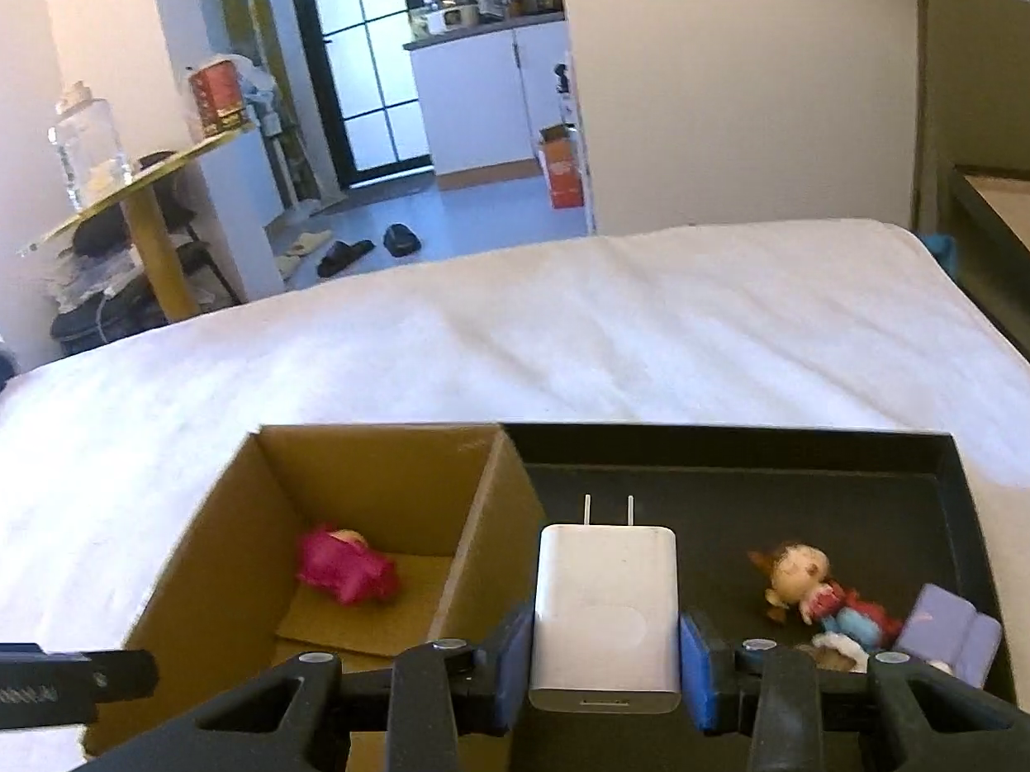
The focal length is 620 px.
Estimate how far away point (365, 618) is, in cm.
31.3
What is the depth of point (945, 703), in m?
0.074
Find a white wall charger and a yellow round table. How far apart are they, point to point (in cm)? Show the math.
White wall charger: at (605, 614), depth ~ 12.4 cm
Yellow round table: at (150, 180), depth ~ 69.3 cm
Difference across the image ~ 87.1 cm
Depth difference = 69.3 - 12.4 = 56.9 cm
Straight-line distance = sqrt(difference across the image**2 + depth difference**2) = sqrt(87.1**2 + 56.9**2) = 104.0 cm
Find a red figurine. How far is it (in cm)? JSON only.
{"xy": [346, 568], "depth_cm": 30.2}
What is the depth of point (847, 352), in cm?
47.0
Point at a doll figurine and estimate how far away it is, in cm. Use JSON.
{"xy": [809, 580], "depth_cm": 28.2}
